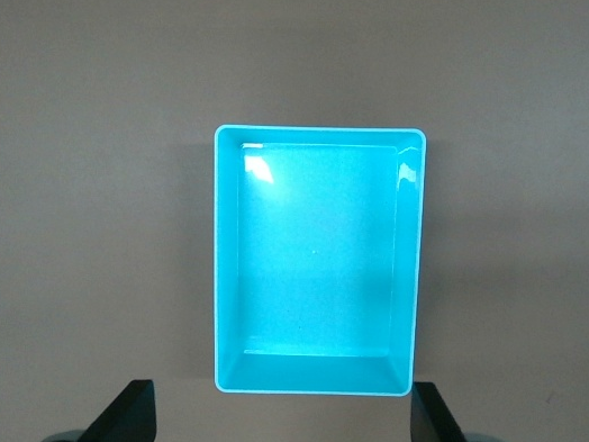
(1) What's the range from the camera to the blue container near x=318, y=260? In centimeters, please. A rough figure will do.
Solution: 61cm.
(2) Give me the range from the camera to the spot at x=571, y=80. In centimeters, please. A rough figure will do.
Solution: 58cm.
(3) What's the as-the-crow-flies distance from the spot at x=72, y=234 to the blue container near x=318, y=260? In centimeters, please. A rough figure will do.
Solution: 35cm.
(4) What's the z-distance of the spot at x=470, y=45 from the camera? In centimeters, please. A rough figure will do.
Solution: 59cm.
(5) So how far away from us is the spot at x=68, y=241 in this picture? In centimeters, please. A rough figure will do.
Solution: 62cm.
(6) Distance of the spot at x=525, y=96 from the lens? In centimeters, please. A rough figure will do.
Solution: 59cm.
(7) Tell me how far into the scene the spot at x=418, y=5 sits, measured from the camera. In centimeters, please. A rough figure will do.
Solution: 59cm.
